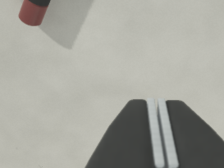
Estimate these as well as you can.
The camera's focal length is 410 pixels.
Compute the depth of the surface at (180, 38) in camera coordinates. [millimeters]
Approx. 240 mm
Distance of the surface at (157, 21) from the lens (millimeters)?
Approx. 234 mm
What's the z-distance of the surface at (20, 33) from the camera (millimeters)?
Approx. 242 mm
depth of the surface at (198, 150)
[millimeters]
Approx. 89 mm
What distance is the surface at (113, 3) from the camera at (millimeters)?
Approx. 229 mm
Please compute the straight-line distance between the surface at (113, 3) and the surface at (157, 21). [millimeters]
Approx. 27 mm
